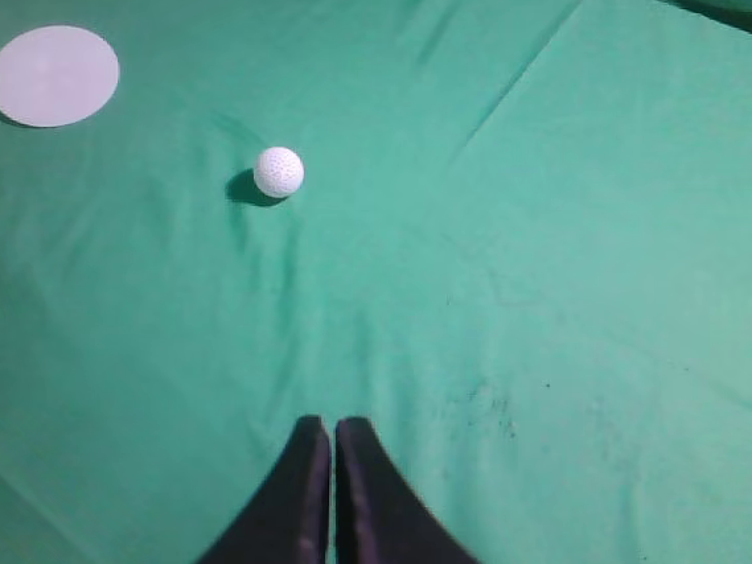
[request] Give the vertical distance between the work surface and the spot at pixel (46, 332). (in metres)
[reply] 0.000 m
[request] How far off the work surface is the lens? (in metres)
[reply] 0.425 m
